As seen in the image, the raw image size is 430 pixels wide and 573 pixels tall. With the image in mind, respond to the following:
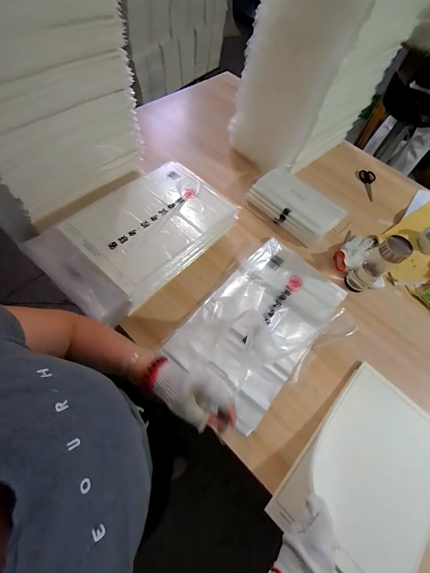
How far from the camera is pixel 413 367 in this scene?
0.66 m

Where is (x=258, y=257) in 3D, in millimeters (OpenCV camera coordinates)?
(129, -86, 755)

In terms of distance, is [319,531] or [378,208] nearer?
[319,531]

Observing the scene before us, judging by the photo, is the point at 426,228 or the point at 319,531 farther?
the point at 426,228

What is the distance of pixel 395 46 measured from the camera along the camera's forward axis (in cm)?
75.1

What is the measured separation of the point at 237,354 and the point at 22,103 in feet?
2.34

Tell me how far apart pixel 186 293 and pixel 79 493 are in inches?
20.06

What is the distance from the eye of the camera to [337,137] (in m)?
1.04

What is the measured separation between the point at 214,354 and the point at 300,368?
0.723 feet

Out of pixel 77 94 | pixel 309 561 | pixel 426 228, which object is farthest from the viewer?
pixel 426 228

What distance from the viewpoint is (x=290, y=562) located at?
1.311 feet

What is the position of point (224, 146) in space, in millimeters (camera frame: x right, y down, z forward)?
(42, -590, 1067)

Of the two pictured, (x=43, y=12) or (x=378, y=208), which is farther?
(x=378, y=208)

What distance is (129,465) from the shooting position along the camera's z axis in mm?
278

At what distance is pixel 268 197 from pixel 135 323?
0.59 meters

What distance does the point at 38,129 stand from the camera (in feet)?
1.92

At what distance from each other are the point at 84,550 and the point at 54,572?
0.084 feet

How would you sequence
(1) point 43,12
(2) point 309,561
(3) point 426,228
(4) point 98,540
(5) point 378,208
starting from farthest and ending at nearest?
(5) point 378,208 > (3) point 426,228 > (1) point 43,12 > (2) point 309,561 > (4) point 98,540

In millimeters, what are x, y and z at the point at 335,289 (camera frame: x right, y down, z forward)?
(352, 8, 744)

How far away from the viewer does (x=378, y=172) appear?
3.439 feet

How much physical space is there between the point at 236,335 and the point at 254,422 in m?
0.20

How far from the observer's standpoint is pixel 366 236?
2.869 feet

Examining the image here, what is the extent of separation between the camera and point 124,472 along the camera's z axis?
0.27 m
